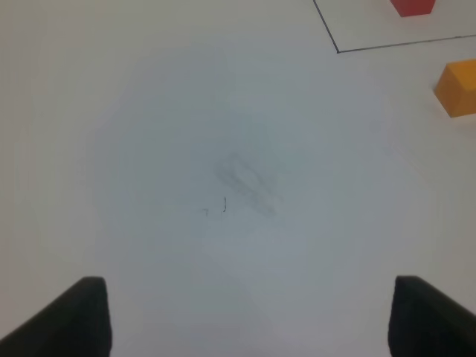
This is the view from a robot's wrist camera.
How far must the end effector move forward until its tips are level with the orange cube?
Answer:
345 mm
Based on this wrist cam shot, is the orange cube left of where the TCP is now? Yes or no?
Answer:
no
